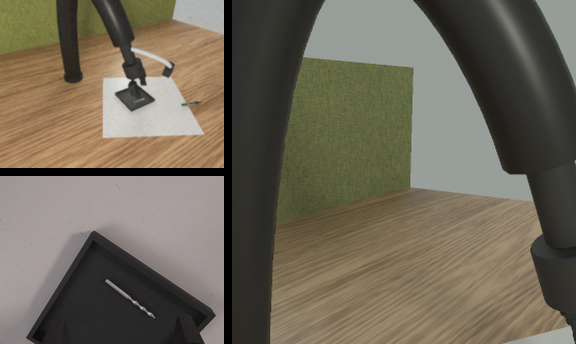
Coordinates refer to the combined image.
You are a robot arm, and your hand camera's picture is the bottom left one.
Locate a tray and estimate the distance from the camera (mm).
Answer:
(114, 314), 181 mm

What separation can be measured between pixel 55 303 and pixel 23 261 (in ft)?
0.154

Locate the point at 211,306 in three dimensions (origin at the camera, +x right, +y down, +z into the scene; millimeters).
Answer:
(83, 39, 171)

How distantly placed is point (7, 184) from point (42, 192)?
0.030 meters

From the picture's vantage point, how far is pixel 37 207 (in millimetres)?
166

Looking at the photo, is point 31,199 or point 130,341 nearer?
point 31,199

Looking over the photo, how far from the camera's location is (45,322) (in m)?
0.193

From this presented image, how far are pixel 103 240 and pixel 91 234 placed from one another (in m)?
0.010

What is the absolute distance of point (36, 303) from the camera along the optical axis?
0.192m

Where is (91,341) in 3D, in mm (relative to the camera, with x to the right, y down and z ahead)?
(-20, 76, 192)

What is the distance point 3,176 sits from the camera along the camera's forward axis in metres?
0.163

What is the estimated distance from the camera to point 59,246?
173mm

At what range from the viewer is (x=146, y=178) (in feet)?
0.490

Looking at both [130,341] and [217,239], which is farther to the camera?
[130,341]

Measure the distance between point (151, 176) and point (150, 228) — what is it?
0.125 feet

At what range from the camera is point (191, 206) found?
0.495 ft

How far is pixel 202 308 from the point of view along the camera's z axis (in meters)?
0.161
